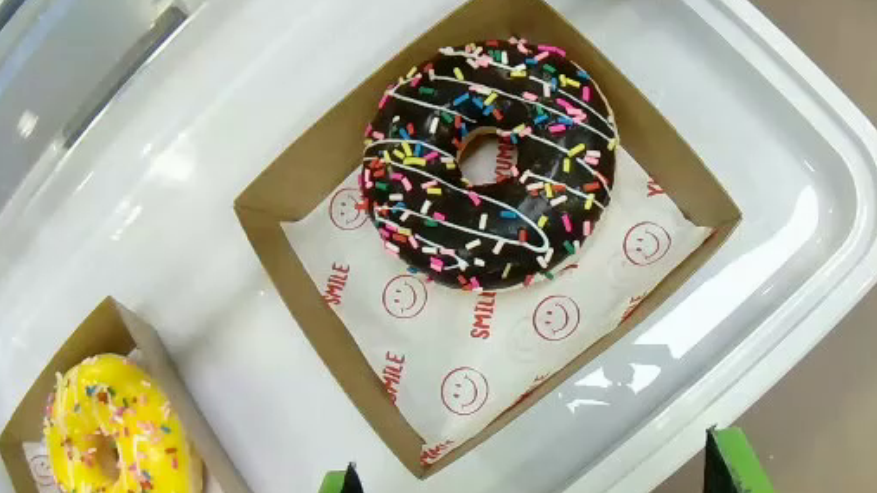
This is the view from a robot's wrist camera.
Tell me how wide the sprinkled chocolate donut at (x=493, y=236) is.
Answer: approximately 88 millimetres
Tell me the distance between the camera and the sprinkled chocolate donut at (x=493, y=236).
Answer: approximately 204 millimetres
